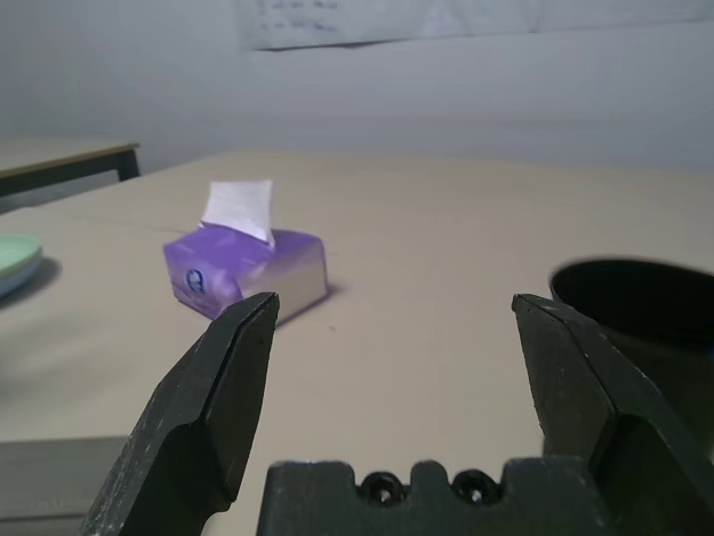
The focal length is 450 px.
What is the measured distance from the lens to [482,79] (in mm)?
1305

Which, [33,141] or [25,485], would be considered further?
[33,141]

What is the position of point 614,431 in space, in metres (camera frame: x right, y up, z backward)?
(0.045, -0.029, -0.080)

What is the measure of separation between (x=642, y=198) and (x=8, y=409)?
86.4 cm

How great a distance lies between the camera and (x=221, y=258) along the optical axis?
0.388 meters

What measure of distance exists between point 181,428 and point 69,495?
185 millimetres

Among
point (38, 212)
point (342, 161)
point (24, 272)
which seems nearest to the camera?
point (24, 272)

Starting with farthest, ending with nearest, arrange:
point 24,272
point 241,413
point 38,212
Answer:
point 38,212, point 24,272, point 241,413

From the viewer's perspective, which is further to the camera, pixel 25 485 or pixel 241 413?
pixel 25 485

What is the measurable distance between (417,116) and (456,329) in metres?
1.168

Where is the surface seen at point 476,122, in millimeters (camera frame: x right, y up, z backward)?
(360, 437, -1363)

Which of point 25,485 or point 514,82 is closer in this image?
point 25,485

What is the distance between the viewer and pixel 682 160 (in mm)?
1218

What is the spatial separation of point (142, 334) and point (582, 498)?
1.284 feet

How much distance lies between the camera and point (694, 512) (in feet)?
0.214

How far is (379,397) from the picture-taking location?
30.9cm

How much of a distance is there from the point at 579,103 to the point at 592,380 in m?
1.366

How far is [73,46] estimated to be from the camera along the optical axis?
6.045 ft

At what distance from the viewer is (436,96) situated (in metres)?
1.375

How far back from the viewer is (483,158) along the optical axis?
55.15 inches

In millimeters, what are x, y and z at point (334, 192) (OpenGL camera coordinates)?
(-41, 137, -818)

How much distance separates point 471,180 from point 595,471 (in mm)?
843

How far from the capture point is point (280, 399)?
309mm
